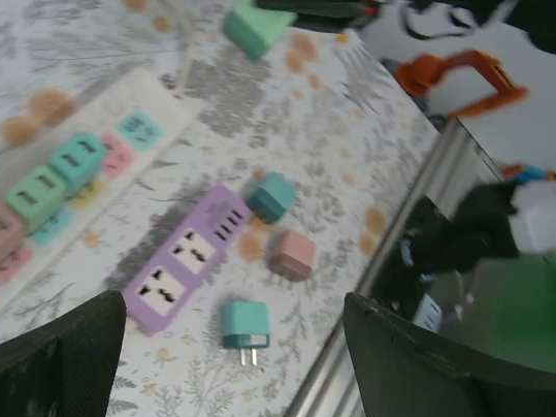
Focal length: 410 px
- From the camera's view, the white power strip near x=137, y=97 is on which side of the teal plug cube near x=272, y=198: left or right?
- left
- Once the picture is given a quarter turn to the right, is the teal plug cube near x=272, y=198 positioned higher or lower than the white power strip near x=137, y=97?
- lower
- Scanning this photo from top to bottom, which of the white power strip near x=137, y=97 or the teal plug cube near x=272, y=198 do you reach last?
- the teal plug cube
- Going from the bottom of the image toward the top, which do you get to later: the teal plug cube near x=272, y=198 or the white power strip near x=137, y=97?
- the white power strip
